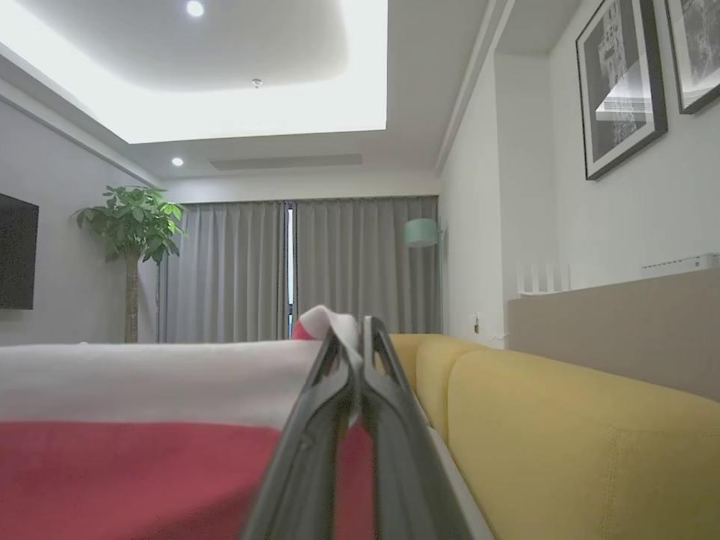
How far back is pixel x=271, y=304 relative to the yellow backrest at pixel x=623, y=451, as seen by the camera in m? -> 3.24 m
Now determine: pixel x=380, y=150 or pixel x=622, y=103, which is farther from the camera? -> Pixel x=380, y=150
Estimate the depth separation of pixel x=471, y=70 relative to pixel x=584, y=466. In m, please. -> 1.74 m
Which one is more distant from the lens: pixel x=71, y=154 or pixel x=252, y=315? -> Pixel x=252, y=315
